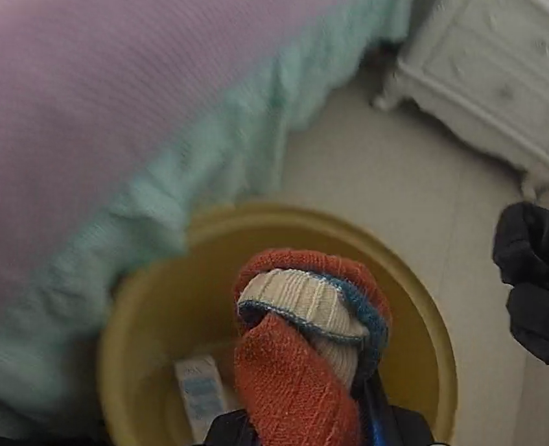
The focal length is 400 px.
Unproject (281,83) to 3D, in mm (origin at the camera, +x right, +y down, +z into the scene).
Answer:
(5, -144, 393)

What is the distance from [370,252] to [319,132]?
0.518m

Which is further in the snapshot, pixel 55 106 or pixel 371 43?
pixel 371 43

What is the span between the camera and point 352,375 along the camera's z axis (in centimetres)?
9.6

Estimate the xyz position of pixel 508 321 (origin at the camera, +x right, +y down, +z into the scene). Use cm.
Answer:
(45.6, 18.2, 66.4)

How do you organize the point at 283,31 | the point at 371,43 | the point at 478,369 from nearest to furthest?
the point at 283,31 → the point at 478,369 → the point at 371,43

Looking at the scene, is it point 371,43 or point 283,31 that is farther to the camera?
point 371,43

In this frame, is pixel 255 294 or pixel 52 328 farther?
pixel 52 328

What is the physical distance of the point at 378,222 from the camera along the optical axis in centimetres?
71.9

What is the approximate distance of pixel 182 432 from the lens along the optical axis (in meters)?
0.432

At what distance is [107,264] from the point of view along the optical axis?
0.793 ft

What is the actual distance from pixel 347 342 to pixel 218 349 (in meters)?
0.425

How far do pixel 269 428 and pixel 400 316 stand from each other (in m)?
0.300

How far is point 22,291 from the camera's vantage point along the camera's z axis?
17.0 cm

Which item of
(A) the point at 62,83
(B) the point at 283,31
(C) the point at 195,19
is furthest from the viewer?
(B) the point at 283,31

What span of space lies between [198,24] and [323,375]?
0.623 ft

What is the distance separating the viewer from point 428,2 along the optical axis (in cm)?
72.3

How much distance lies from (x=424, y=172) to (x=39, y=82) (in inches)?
32.35

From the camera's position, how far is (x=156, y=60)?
0.182m

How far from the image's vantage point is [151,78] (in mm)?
188

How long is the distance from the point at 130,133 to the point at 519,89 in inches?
32.23

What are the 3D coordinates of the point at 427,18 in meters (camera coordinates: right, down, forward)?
(0.303, -0.445, 0.719)

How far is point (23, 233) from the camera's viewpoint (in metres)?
0.148
